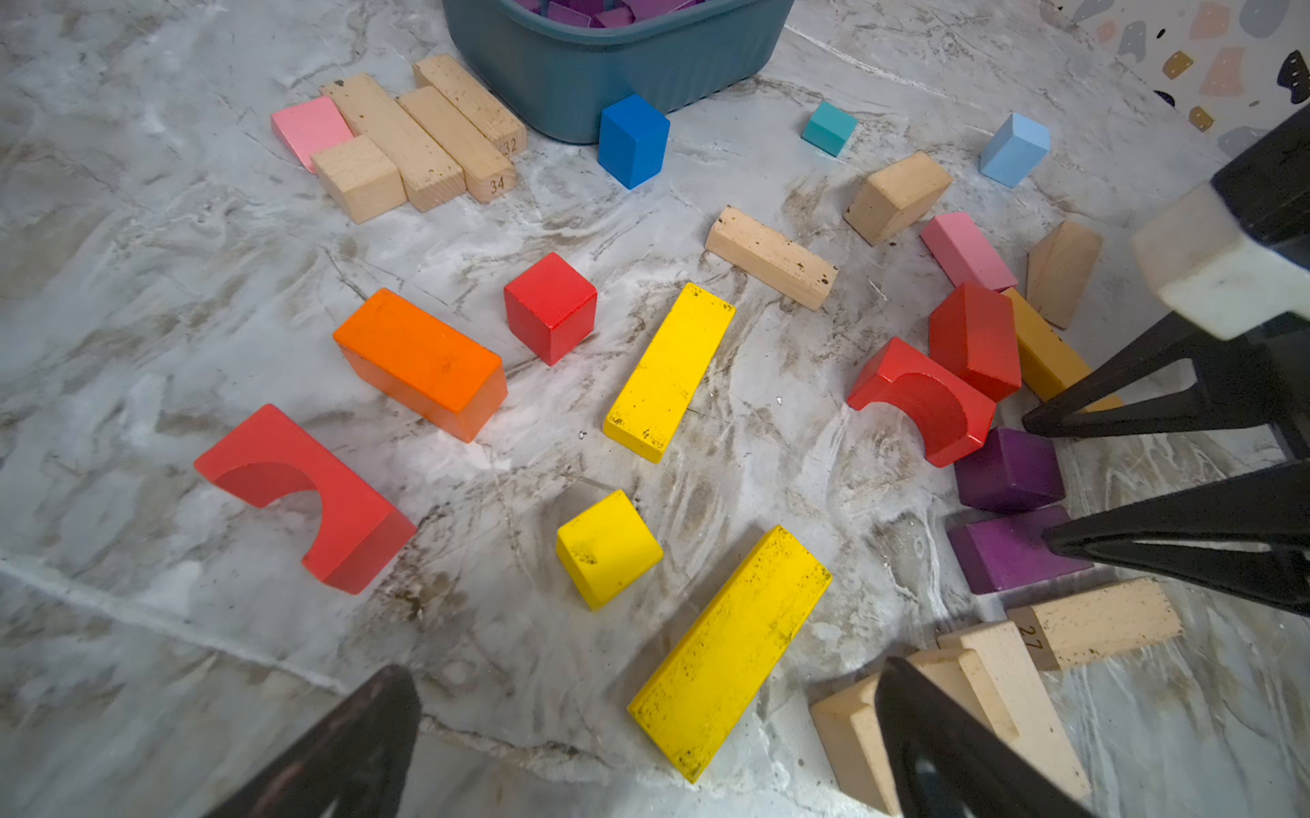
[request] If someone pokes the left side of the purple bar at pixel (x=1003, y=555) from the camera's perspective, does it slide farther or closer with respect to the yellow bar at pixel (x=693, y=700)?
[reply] Farther
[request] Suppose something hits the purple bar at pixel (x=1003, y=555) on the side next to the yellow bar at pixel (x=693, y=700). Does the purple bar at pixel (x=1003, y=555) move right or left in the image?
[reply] Right
